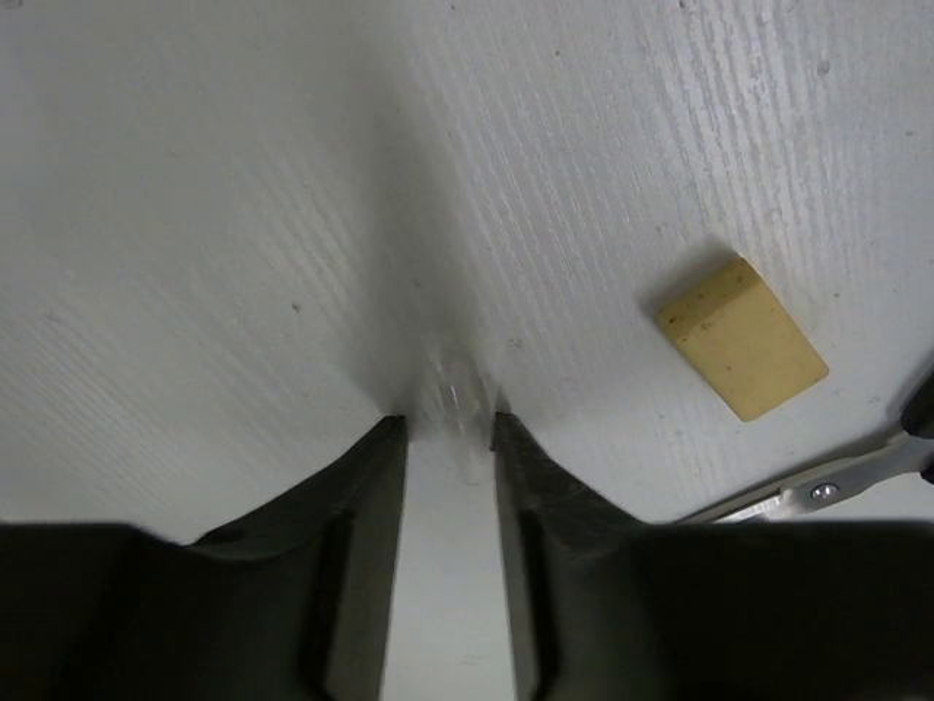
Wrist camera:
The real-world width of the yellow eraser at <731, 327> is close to 21 millimetres.
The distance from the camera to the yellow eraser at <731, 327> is 117 millimetres.
